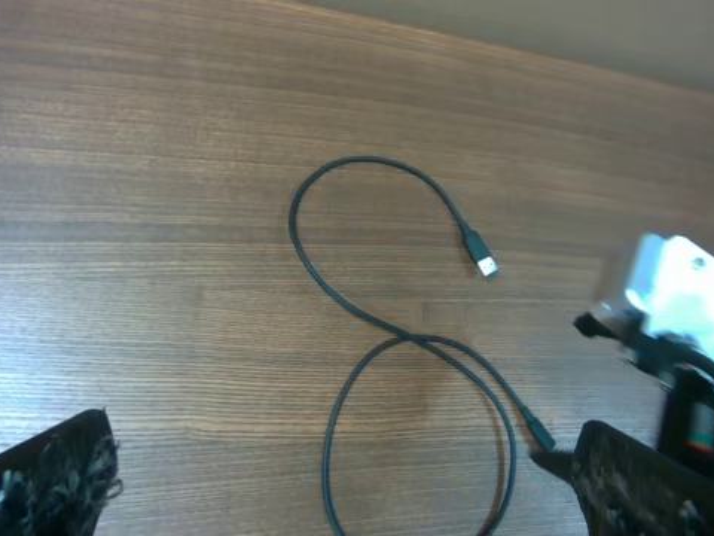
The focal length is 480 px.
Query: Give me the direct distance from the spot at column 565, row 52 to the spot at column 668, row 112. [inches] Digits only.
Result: 5.3
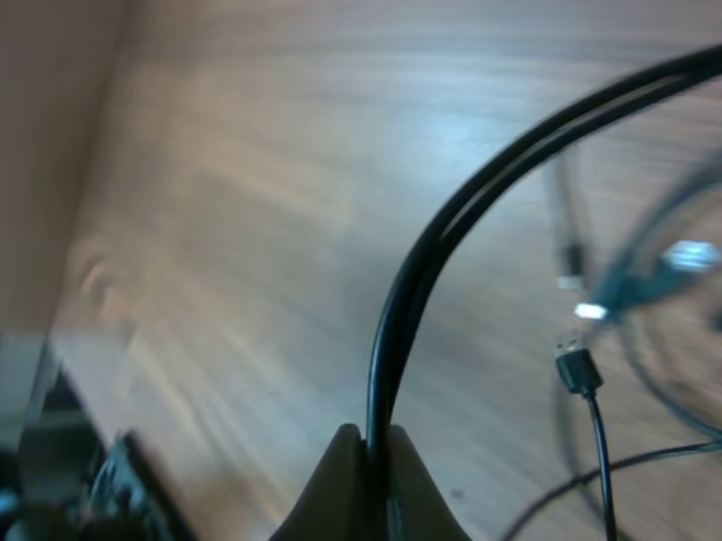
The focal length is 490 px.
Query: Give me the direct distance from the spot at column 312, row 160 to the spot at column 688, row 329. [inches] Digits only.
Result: 12.3
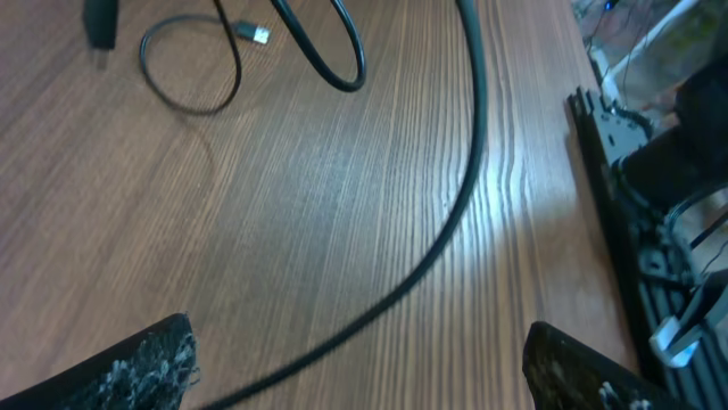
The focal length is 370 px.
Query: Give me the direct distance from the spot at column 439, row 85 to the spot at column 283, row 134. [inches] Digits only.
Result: 7.5
